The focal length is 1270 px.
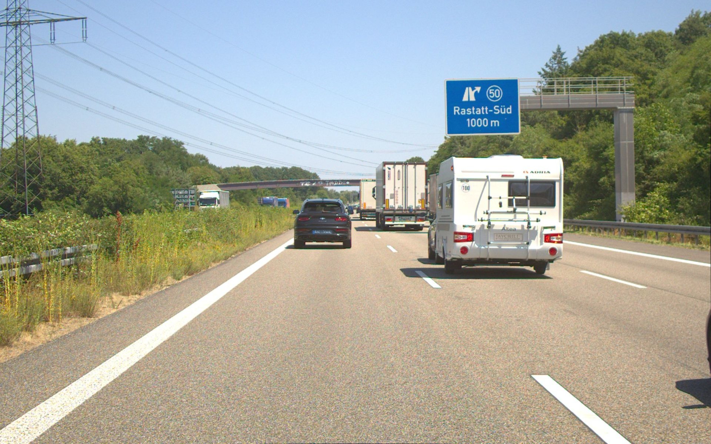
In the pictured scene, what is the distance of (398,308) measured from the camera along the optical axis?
18585 millimetres

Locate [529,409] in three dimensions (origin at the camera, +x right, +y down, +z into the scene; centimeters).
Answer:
(130, 141, 937)

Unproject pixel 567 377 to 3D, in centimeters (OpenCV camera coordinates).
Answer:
(187, 139, 1107)

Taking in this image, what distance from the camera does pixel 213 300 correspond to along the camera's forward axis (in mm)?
19379

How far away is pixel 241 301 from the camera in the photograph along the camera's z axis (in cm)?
1954

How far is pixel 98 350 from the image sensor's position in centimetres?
1290

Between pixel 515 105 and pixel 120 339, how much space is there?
2187 inches

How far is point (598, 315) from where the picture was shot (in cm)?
1735

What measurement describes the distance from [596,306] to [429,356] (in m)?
6.95

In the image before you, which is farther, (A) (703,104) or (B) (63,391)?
(A) (703,104)

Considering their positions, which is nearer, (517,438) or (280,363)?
(517,438)

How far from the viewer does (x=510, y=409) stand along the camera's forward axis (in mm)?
9341

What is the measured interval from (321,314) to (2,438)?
9.37 m

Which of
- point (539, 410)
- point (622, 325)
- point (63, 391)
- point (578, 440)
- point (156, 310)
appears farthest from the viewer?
point (156, 310)

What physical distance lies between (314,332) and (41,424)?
6473mm

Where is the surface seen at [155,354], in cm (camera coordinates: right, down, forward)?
(-197, 135, 1265)

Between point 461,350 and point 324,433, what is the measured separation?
16.2 feet

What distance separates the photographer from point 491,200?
24.6 metres

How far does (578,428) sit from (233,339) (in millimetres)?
6377

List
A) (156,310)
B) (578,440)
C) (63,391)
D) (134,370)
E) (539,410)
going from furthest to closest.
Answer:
(156,310) > (134,370) > (63,391) > (539,410) > (578,440)

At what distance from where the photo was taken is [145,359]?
1224 cm

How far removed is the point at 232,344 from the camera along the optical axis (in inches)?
542

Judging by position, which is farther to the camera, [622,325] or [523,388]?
[622,325]
